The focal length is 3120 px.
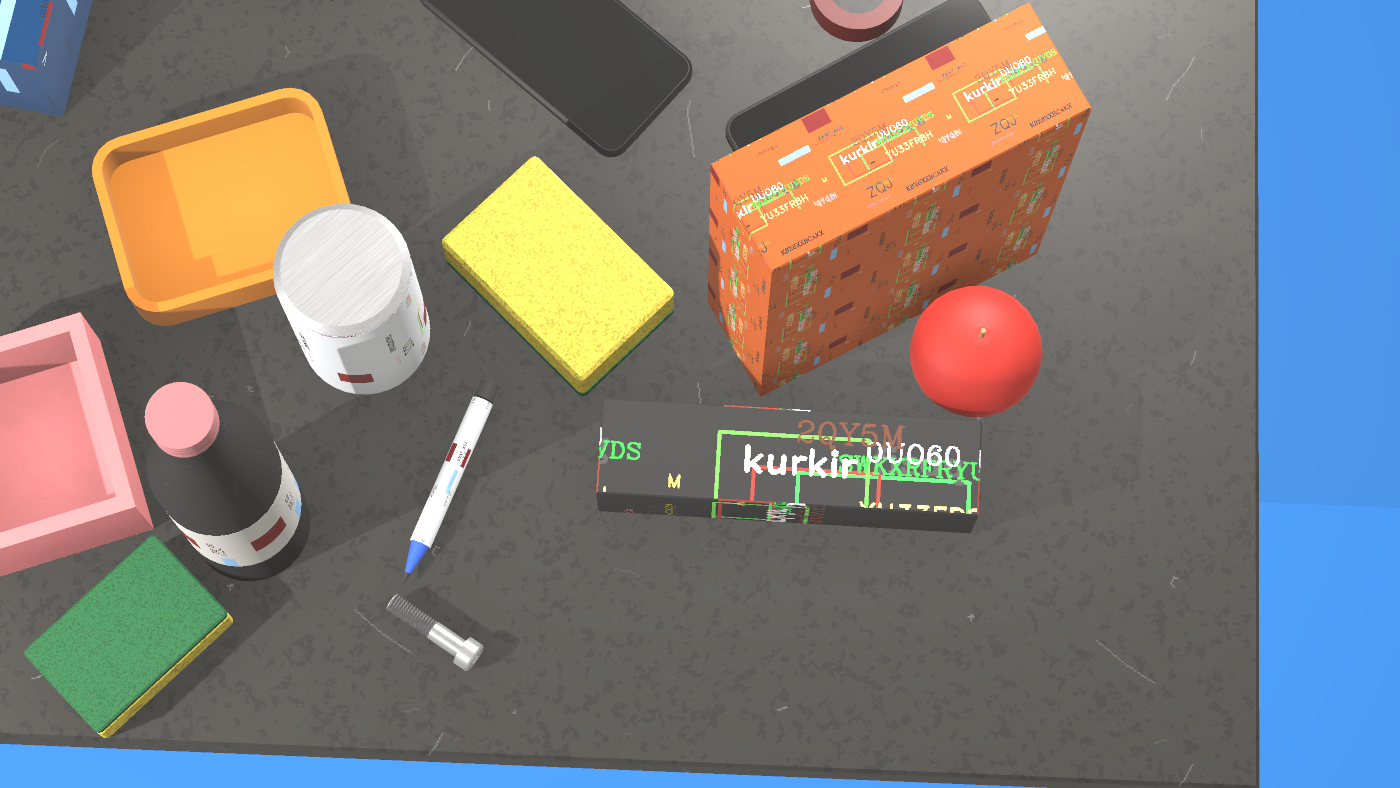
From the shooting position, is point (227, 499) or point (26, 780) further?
point (26, 780)

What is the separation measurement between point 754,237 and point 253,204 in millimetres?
351

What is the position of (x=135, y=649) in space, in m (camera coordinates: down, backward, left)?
(0.126, -1.539, 0.278)

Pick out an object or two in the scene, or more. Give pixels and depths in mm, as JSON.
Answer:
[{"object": "box", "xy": [890, 198], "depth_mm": 1384}, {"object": "tray", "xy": [213, 201], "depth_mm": 1619}]

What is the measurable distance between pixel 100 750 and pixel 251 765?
0.366 feet

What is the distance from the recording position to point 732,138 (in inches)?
63.90

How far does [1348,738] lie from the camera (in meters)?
2.30

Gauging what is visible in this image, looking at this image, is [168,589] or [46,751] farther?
[46,751]

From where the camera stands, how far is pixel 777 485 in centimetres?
154.1

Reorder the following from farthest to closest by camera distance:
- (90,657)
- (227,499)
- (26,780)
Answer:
(26,780) → (90,657) → (227,499)

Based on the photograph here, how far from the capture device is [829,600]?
1572mm

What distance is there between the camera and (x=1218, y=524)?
158.3 centimetres

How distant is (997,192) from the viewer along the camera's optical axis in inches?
57.11

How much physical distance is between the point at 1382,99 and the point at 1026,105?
109.6 cm

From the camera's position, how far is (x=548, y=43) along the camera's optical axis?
1.64 m

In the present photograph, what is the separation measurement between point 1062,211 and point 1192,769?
0.29 m

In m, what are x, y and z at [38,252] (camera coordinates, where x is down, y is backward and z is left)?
(-0.073, -1.615, 0.342)

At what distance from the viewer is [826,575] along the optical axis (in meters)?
1.57
